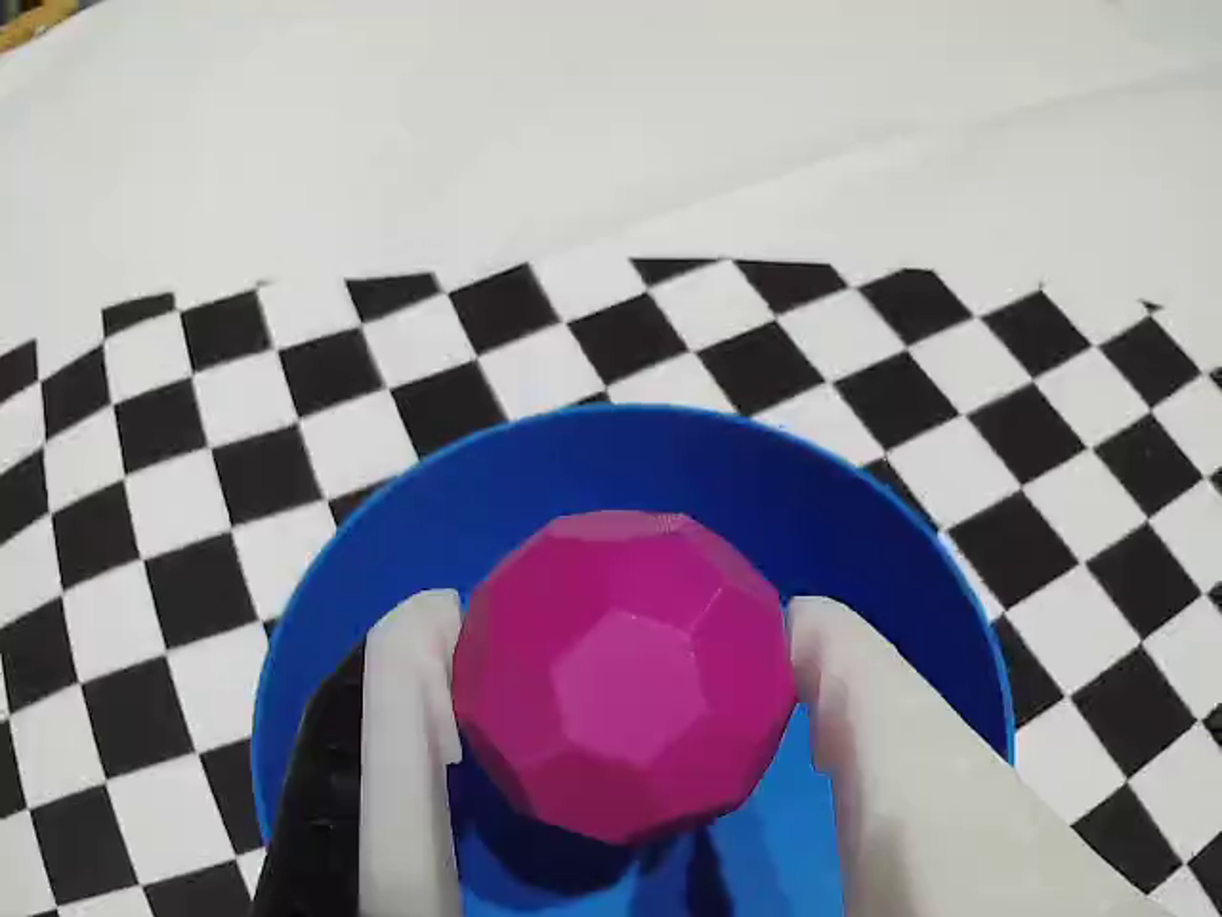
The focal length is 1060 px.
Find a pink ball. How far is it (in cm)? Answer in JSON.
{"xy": [623, 675], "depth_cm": 10.0}
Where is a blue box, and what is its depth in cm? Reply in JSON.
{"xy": [575, 486], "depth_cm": 16.8}
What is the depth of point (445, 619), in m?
0.121
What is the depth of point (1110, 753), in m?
0.160
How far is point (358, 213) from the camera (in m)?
0.236
